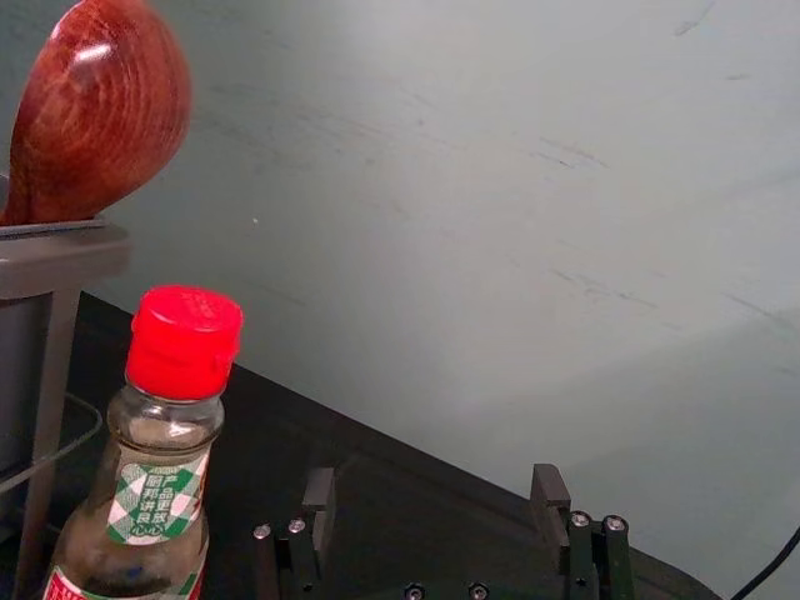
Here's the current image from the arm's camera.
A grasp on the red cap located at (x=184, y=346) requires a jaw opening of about three centimetres.
